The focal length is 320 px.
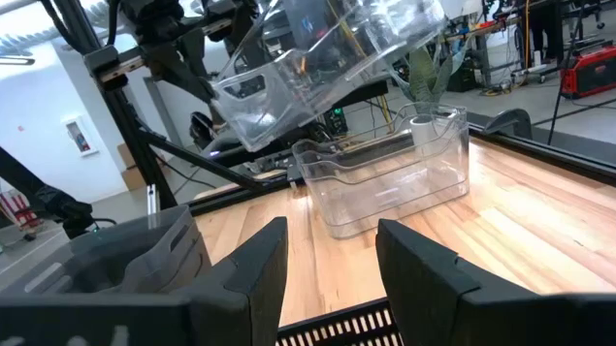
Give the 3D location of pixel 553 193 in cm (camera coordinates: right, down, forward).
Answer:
(32.4, 2.7, 41.2)

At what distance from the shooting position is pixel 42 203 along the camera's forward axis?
690 millimetres

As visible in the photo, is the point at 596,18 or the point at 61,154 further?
the point at 61,154

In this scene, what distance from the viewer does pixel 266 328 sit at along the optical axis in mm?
72

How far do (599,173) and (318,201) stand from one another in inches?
14.52

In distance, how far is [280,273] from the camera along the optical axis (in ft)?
0.291

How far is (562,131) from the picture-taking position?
219.8 centimetres

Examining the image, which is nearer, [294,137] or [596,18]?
[294,137]

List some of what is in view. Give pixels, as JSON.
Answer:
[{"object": "raised clear basket", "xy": [328, 51]}, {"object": "resting clear basket", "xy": [387, 182]}]

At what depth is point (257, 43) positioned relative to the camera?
337 mm

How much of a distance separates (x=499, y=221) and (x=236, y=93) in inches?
14.13

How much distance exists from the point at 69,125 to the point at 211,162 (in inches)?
176.57

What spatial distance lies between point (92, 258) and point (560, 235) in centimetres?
59.8

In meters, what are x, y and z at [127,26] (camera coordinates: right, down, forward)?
(-0.213, -0.173, 0.368)

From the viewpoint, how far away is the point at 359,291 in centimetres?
35.7

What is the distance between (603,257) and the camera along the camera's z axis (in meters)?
0.297

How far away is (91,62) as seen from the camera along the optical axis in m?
0.311

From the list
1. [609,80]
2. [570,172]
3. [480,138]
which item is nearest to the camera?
[570,172]
